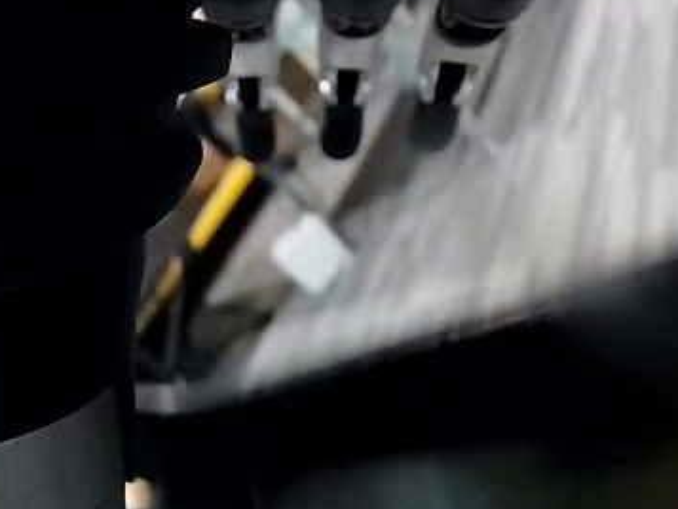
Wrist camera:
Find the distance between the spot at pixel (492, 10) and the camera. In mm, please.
105 millimetres.
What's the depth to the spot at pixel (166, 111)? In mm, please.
73 millimetres.
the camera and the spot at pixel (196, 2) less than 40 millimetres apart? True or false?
False.
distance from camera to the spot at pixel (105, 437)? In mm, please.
85 millimetres.
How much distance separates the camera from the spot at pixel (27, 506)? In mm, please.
81 millimetres.
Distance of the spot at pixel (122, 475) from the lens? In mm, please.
95 millimetres.
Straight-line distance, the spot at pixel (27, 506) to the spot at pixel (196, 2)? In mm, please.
74 millimetres.
